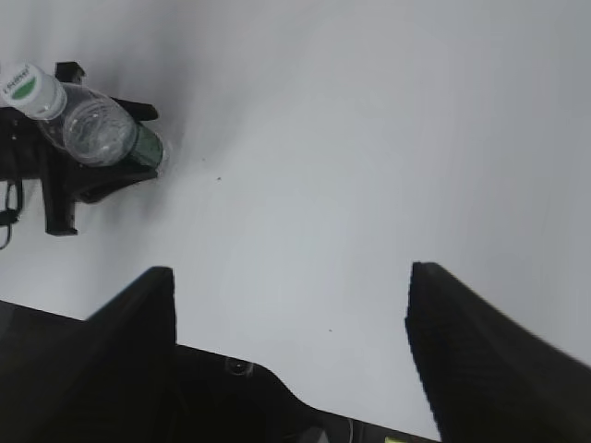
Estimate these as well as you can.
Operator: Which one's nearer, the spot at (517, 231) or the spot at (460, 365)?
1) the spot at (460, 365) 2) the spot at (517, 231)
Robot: 1)
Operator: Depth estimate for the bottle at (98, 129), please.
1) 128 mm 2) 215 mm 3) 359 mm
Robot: 3)
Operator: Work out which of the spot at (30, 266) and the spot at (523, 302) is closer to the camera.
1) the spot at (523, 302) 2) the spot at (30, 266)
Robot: 1)
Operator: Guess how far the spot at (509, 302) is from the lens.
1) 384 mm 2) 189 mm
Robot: 1)
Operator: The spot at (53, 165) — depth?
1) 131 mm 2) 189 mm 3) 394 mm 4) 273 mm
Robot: 3)
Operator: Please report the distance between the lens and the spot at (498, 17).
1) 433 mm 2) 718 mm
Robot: 1)
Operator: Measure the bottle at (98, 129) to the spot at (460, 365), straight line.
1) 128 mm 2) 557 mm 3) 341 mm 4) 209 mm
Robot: 3)
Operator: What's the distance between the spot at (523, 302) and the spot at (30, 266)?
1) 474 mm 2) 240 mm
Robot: 1)
